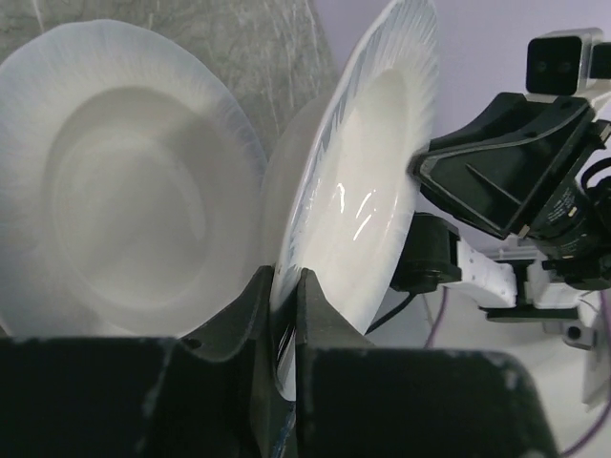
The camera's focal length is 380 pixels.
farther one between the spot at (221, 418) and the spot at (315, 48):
The spot at (315, 48).
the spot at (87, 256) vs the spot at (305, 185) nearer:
The spot at (305, 185).
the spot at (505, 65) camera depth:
0.556 m.
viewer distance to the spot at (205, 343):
0.074 m.
